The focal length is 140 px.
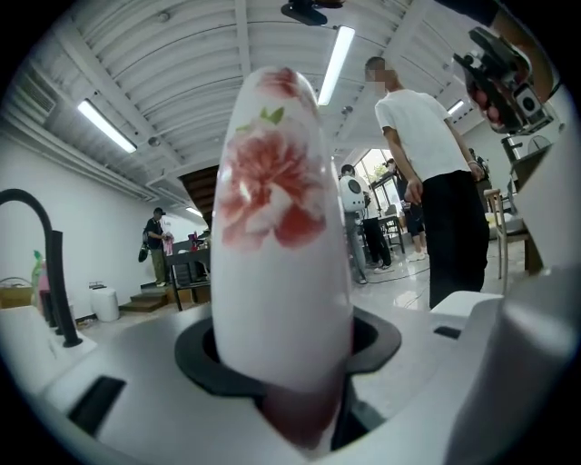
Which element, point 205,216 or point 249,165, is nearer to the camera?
point 249,165

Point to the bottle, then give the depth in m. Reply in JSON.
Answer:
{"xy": [281, 227], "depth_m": 0.059}

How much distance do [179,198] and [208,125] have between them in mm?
2504

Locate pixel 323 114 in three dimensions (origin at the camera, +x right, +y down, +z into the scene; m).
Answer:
(0.668, -2.298, 2.165)

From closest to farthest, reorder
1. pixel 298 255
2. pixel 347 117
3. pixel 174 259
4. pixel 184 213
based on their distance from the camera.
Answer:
pixel 298 255
pixel 174 259
pixel 347 117
pixel 184 213

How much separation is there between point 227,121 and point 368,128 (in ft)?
10.160

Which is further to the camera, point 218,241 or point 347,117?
point 347,117

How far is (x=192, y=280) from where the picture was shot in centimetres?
214.3

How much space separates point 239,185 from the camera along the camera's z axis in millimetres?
63

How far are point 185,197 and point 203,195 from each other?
39.07 inches

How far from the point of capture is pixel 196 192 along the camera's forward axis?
3.127m

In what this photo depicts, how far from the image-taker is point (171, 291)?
2.020 m

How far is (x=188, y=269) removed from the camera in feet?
6.885

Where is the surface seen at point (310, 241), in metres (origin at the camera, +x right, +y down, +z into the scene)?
(0.009, 0.004, 0.060)

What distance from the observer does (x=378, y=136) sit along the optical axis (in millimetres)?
2859

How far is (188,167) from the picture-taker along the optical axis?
2.363 metres

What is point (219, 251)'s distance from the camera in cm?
6.3

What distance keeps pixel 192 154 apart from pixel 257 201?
345.1cm
